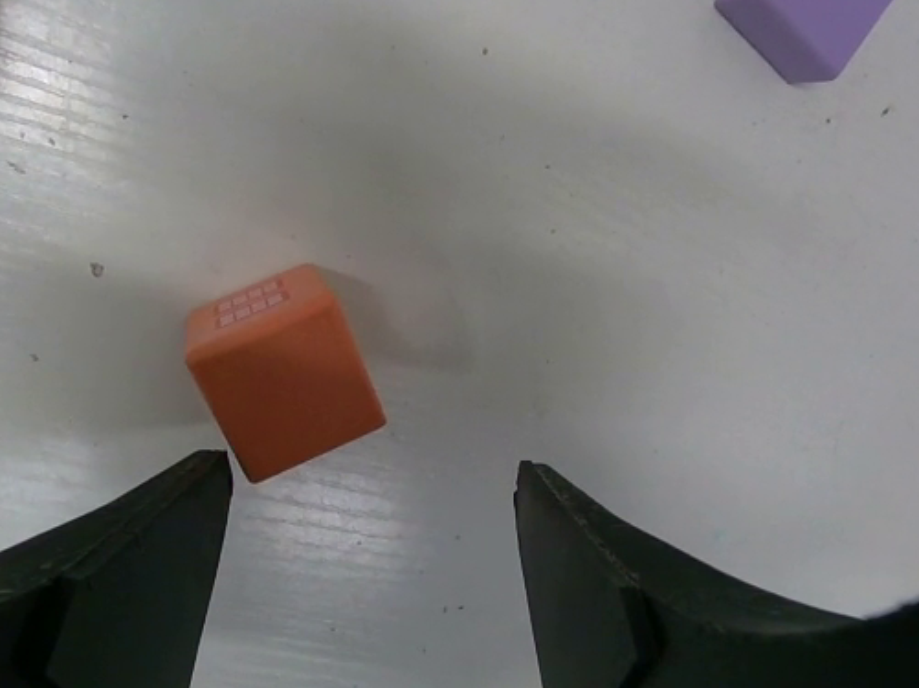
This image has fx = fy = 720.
Shove the purple cube at pixel (815, 2) away from the orange-red cube at pixel (283, 369): does it go left or right in this picture?
Answer: right
Suppose the purple cube at pixel (815, 2) gets packed so it sits right over the orange-red cube at pixel (283, 369). In the photo, does the purple cube at pixel (815, 2) move left or right?
Answer: left
